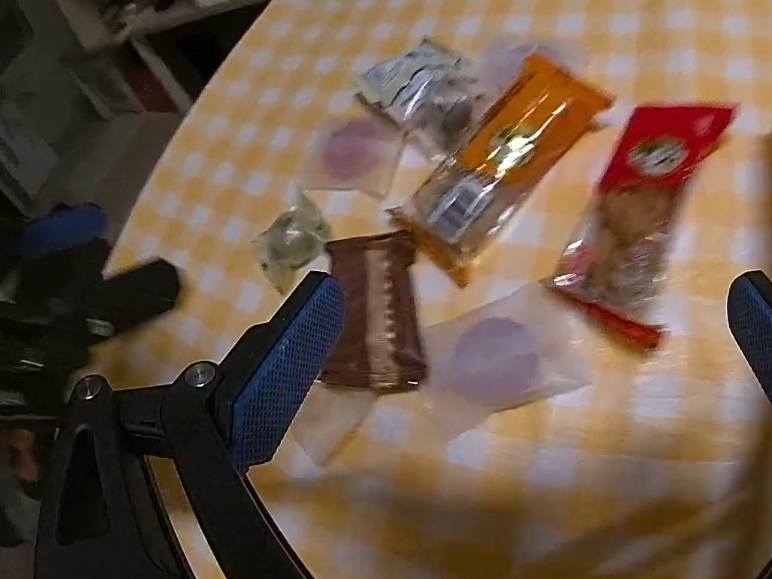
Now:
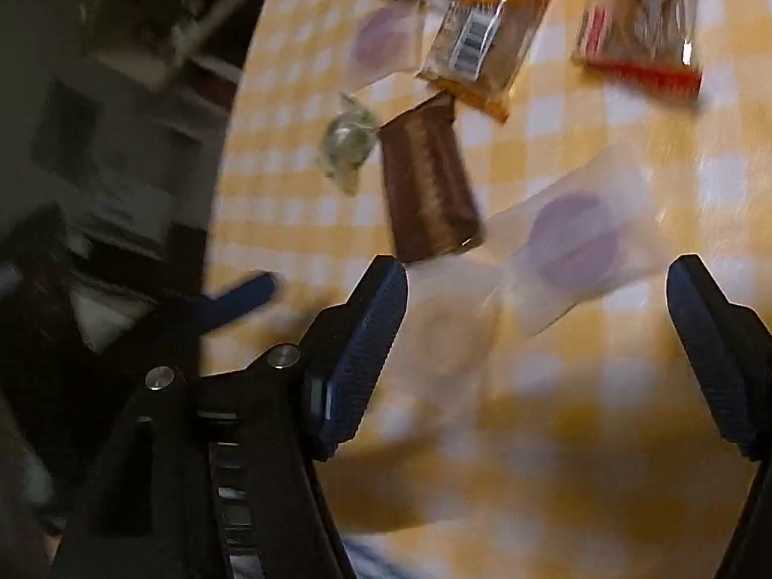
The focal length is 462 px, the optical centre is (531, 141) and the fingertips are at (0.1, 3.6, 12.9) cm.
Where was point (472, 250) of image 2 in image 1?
[414, 390]
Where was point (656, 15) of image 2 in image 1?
[638, 271]
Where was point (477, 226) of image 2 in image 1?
[424, 371]
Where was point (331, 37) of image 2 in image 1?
[297, 118]
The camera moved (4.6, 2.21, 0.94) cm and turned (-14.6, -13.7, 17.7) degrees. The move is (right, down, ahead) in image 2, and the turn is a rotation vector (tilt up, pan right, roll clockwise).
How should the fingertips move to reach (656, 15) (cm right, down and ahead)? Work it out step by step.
Match in image 1: (638, 271)
Lens distortion: small
Corrected for the turn = (638, 271) rotated by (14.6, 13.7, -17.7) degrees = (777, 99)
Shift in x = 777 − 656 = 121 px
Pixels from centre = 777 − 531 = 246 px
Depth = (focal length × move right − pixels from centre × move ahead) / shift = (462 × 4.6 − 246 × 0.94) / 121 = (2125.2 − 231.24) / 121 = 1893.96 / 121 = 15.7 cm
Right of the camera ≈ 4.5 cm
Down from the camera ≈ -4.5 cm
Offset = (right, down, depth) − fingertips = (4.5, -4.5, 15.7) − (0.1, 3.6, 12.9) = (4.4, -8.1, 2.8) cm
Would the fingertips close on that exact spot? no
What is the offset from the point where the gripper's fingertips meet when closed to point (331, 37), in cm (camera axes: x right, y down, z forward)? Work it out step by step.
Match in image 1: (297, 118)
Lens distortion: large, but it has little effect on this depth
Corrected for the turn = (297, 118) rotated by (14.6, 13.7, -17.7) degrees = (404, 58)
Shift in x = 404 − 331 = 73 px
Pixels from centre = 404 − 531 = -127 px
Depth = (focal length × move right − pixels from centre × move ahead) / shift = (462 × 4.6 − (-127) × 0.94) / 73 = (2125.2 − (-119.38)) / 73 = 2244.58 / 73 = 30.7 cm
Right of the camera ≈ -14.5 cm
Down from the camera ≈ -7.5 cm
Offset = (right, down, depth) − fingertips = (-14.5, -7.5, 30.7) − (0.1, 3.6, 12.9) = (-14.6, -11.1, 17.8) cm
Would the fingertips close on that exact spot? no
